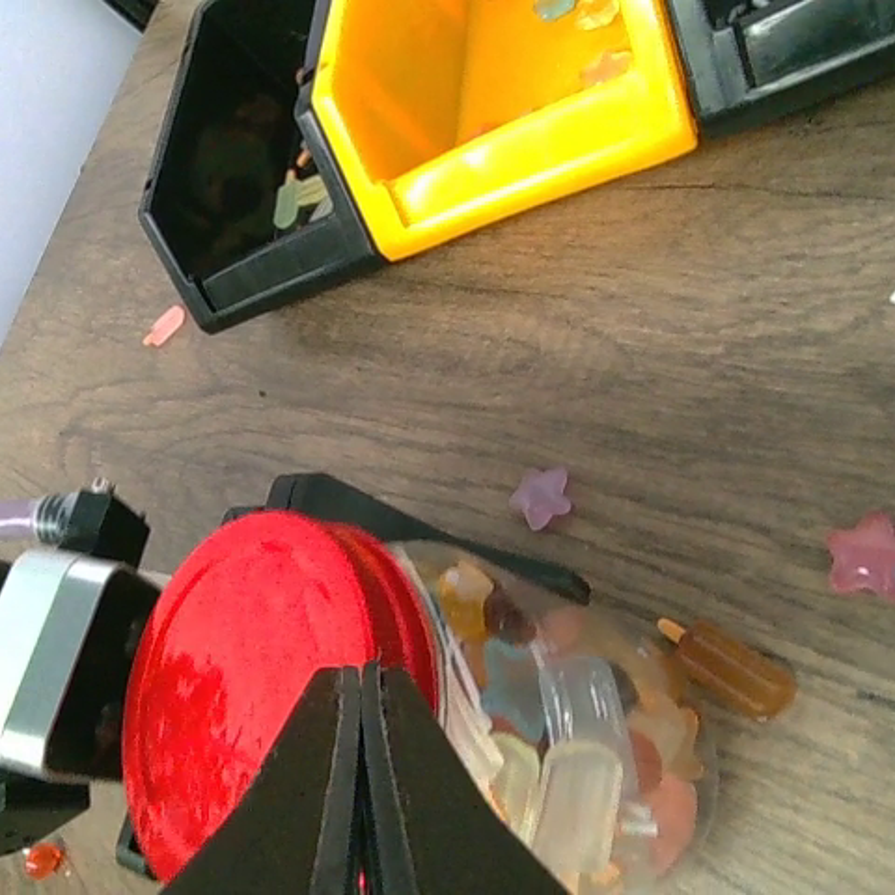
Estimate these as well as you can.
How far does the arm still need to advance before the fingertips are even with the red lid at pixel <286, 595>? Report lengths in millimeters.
around 25 mm
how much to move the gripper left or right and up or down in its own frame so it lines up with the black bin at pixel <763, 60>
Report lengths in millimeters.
right by 111 mm, up by 84 mm
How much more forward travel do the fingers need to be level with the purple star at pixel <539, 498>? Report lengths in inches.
around 5.5 in
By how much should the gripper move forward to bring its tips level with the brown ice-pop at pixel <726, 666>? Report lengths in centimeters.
around 7.4 cm
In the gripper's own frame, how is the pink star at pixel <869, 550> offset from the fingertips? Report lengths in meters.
right by 0.125 m, down by 0.026 m, forward by 0.078 m
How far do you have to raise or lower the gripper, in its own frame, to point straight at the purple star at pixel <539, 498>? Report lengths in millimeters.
down by 45 mm
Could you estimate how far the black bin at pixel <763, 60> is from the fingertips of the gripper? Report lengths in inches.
around 8.2 in
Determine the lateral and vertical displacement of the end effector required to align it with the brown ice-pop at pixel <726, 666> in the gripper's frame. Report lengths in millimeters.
right by 95 mm, down by 58 mm
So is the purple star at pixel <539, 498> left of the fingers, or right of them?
right
